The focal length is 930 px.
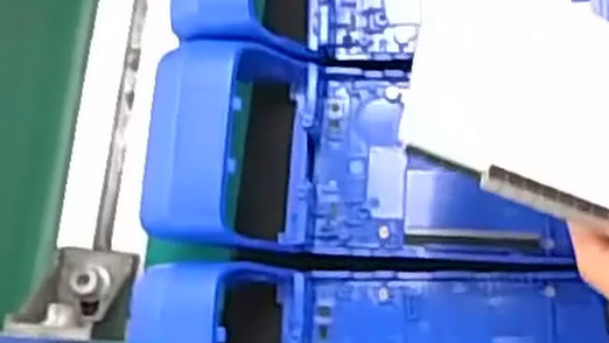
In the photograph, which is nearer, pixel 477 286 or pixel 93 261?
pixel 477 286

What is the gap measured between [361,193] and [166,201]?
0.08 metres

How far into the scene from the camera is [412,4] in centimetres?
41.8

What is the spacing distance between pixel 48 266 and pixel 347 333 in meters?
0.13

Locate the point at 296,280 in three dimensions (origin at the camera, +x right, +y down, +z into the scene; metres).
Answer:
(-0.003, 0.046, 0.395)

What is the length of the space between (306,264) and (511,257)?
8.6cm

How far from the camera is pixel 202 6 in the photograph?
398 millimetres

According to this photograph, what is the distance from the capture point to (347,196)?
40.3 cm

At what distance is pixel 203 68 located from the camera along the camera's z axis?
39.2 centimetres

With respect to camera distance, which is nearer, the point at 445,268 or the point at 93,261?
the point at 445,268

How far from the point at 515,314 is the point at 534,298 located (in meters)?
0.01

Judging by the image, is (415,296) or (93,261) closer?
(415,296)

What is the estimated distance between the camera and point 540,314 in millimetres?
381

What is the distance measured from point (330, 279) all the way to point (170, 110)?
0.10m

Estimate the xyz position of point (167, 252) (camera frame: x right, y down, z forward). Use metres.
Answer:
(-0.055, 0.033, 0.397)

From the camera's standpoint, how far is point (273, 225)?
0.41m

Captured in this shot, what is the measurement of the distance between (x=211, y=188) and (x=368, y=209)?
6.8cm

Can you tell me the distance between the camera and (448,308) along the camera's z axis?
38.7 centimetres

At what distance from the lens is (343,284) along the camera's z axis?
39.5cm

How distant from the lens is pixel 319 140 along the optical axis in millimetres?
410

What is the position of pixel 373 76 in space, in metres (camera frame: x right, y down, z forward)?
(0.031, -0.042, 0.412)
